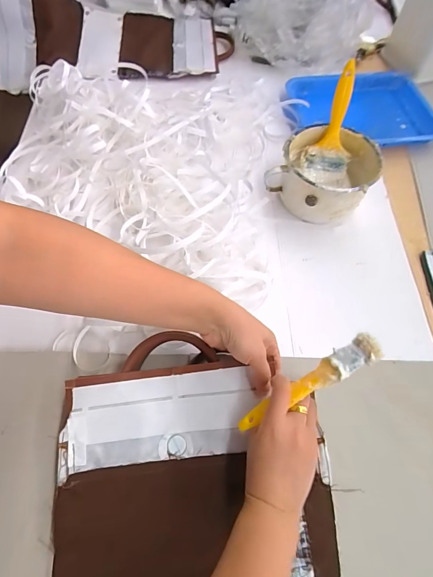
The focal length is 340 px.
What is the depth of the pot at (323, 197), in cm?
54.3
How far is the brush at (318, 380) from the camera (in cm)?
32.2
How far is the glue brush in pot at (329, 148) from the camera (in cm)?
52.8
